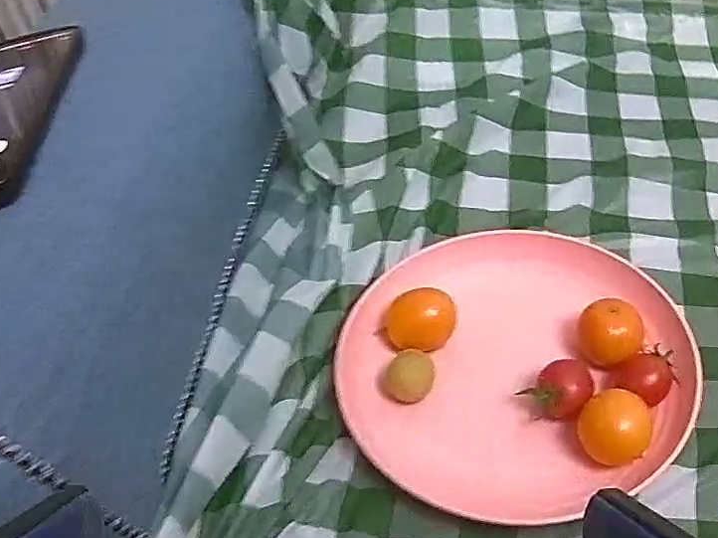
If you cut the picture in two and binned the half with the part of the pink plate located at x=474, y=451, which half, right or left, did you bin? right
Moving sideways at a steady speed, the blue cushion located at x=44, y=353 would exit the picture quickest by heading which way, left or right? left
